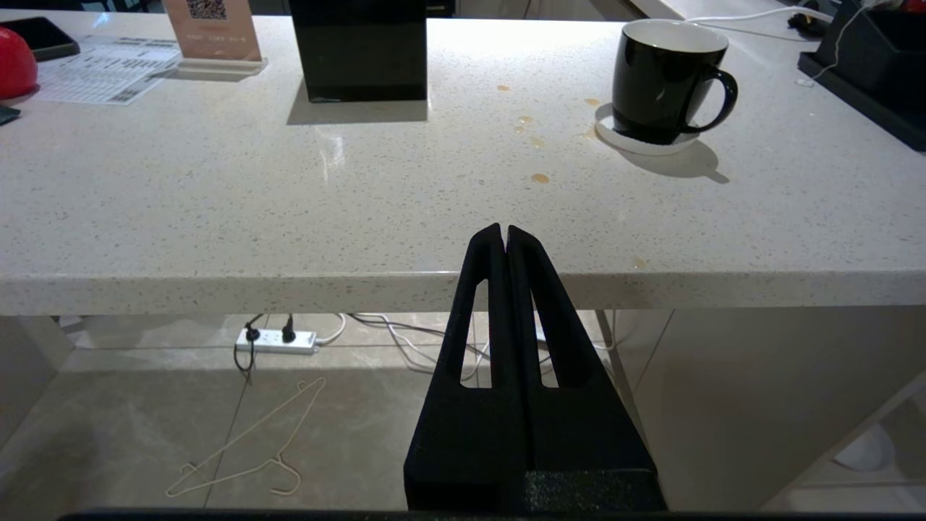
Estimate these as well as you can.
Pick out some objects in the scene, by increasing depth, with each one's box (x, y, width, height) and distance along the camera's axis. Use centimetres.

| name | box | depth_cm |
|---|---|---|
| black mug | [613, 20, 125, 125] | 41.6 |
| black box | [290, 0, 137, 103] | 49.5 |
| white coaster | [595, 103, 105, 53] | 50.8 |
| white paper sheet | [33, 35, 147, 71] | 58.7 |
| black smartphone | [0, 17, 80, 45] | 63.1 |
| white power strip | [235, 329, 84, 26] | 129.9 |

